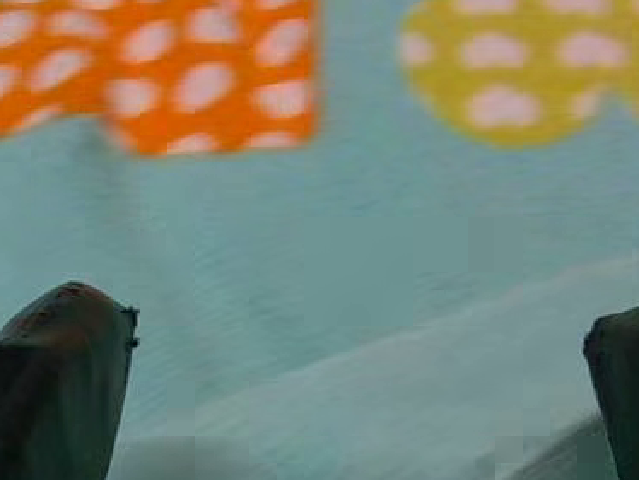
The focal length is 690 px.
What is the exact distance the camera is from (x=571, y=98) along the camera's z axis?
22.2 cm

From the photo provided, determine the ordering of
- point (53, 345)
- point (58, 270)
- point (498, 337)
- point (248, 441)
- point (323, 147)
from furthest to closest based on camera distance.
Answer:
point (323, 147)
point (58, 270)
point (498, 337)
point (248, 441)
point (53, 345)

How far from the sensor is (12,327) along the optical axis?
0.08 meters

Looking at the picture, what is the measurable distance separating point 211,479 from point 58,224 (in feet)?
0.31

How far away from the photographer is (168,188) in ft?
0.66

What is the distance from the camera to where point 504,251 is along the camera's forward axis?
0.18 metres

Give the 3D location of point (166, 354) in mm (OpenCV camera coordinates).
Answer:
(-36, 27, 163)

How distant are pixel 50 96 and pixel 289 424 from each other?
15.0 cm

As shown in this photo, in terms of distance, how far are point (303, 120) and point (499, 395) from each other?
0.361 feet

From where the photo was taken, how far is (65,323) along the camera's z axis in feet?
0.27

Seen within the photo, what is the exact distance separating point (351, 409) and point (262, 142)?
0.326 feet

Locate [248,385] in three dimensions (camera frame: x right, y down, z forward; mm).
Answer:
(-16, 33, 156)

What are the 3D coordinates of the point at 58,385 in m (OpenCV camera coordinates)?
(-0.027, 0.015, 0.071)

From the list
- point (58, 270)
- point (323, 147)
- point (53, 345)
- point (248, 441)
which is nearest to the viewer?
point (53, 345)

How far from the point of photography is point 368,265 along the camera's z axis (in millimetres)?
180

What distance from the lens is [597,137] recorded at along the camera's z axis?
210mm

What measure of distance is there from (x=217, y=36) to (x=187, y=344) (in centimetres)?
12.6

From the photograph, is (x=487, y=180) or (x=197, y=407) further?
(x=487, y=180)

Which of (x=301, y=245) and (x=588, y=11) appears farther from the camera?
(x=588, y=11)

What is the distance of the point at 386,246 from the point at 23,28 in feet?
0.54

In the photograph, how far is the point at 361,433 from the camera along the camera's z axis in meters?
0.14

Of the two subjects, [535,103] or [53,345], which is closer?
[53,345]

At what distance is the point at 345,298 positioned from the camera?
0.17m
